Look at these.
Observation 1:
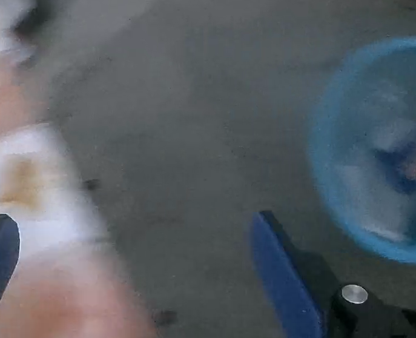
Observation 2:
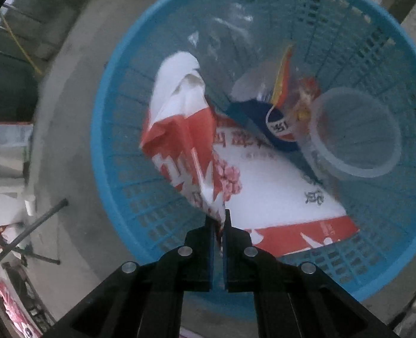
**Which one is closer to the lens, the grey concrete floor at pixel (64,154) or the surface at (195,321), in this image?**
the surface at (195,321)

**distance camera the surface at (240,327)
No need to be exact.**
approx. 21 cm

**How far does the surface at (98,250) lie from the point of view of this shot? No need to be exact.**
approx. 26 cm

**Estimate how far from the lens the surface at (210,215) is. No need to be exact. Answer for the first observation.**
approx. 63 cm

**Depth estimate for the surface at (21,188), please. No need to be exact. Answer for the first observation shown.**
approx. 19 cm

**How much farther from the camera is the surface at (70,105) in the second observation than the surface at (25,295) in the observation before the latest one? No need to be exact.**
12 cm

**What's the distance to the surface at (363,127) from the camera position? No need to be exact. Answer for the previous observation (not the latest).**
approx. 41 cm

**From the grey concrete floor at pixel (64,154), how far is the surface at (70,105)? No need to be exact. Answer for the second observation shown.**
approx. 10 cm

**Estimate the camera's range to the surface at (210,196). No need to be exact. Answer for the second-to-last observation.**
approx. 64 cm

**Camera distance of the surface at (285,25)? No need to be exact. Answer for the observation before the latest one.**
approx. 70 cm

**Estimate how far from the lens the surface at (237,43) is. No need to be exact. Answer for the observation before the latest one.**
approx. 73 cm

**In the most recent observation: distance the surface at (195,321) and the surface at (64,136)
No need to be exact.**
approx. 41 cm

